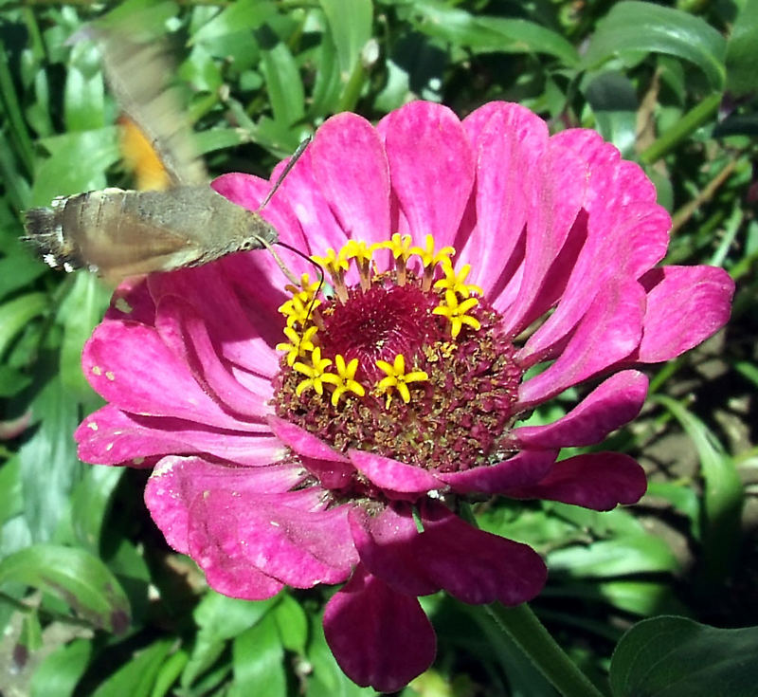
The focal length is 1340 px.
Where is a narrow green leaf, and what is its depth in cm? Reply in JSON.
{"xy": [714, 495], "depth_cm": 20.3}
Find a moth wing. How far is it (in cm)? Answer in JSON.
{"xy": [153, 104], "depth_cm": 14.2}
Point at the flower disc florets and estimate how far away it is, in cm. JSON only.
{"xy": [401, 362], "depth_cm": 14.1}
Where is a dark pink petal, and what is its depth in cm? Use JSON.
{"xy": [254, 522], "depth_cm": 12.5}
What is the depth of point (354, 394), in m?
0.143
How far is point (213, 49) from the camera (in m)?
0.203
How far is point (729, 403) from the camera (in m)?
0.236
